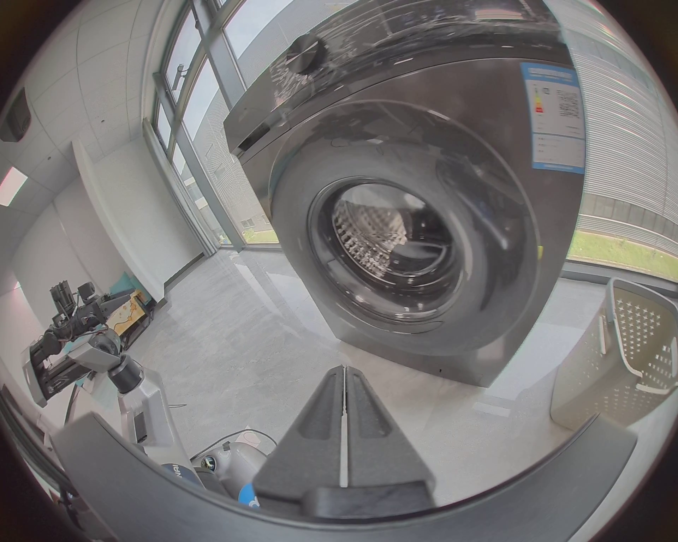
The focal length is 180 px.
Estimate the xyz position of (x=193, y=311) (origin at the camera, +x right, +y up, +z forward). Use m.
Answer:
(-1.433, -0.395, 1.492)

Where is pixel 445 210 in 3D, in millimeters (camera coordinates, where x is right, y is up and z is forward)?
(138, 78, 212)

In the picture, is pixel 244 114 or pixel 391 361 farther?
pixel 391 361

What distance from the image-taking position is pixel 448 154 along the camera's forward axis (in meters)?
0.17

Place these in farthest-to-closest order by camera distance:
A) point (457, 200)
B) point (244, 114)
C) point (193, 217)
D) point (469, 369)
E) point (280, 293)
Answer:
point (193, 217) > point (280, 293) > point (469, 369) > point (244, 114) > point (457, 200)

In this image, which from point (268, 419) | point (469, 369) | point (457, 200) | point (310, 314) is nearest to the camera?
point (457, 200)

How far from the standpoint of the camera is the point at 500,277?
0.21 meters

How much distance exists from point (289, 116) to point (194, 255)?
3.98 meters

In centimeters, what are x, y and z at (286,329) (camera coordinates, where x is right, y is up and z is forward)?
(-27.6, -30.5, 92.0)

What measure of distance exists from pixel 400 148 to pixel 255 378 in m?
0.94

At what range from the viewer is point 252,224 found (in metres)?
1.95

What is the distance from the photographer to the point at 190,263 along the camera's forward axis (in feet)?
9.90

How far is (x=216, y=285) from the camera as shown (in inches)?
69.07

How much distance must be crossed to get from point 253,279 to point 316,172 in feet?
4.79

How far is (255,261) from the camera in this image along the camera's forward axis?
1.90 m

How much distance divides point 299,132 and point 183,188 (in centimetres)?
369.7

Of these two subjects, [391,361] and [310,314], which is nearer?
[391,361]

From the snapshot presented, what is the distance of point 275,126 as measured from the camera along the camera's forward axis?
249 mm

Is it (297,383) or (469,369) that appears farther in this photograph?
(297,383)

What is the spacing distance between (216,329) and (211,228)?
2.68 metres

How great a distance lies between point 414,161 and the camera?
196 mm

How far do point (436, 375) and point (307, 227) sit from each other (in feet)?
1.89

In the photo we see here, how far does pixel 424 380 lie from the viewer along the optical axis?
508mm
